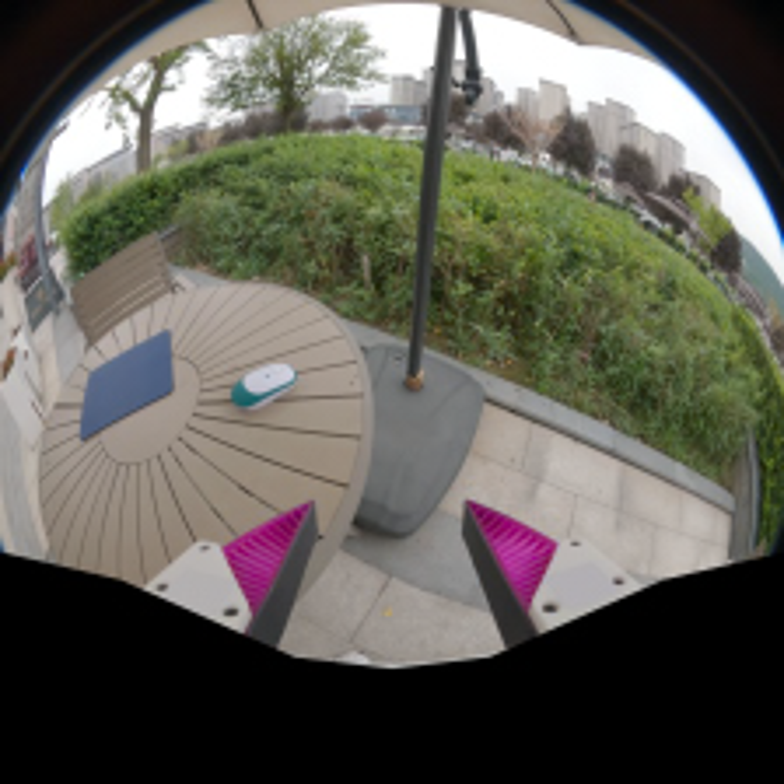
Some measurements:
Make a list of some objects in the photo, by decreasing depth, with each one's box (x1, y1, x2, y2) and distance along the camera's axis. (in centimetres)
- gray umbrella base: [354, 346, 483, 536], 115.7 cm
- white and teal mouse: [231, 364, 298, 410], 41.4 cm

